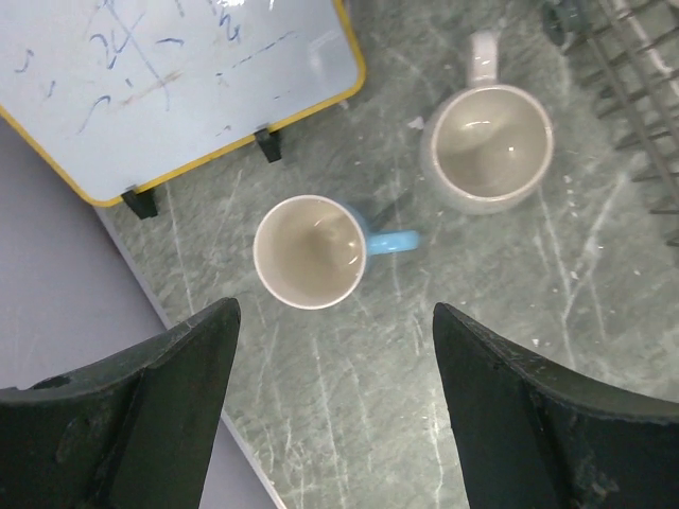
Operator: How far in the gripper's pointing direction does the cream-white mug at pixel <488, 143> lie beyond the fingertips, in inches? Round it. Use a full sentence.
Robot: Looking down the gripper's axis, the fingertips are behind the cream-white mug at pixel <488, 143> by 9 in.
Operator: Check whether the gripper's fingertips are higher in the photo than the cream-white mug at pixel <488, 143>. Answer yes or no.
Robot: No.
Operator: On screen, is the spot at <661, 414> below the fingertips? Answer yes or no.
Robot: Yes.
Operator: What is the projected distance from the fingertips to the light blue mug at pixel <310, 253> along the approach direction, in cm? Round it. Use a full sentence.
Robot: Moving straight along its axis, the tool tip reaches the level of the light blue mug at pixel <310, 253> after 18 cm.
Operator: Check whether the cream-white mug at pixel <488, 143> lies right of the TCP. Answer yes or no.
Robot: Yes
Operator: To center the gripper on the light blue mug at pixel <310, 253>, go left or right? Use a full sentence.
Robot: With the gripper as reference, the light blue mug at pixel <310, 253> sits to the left.
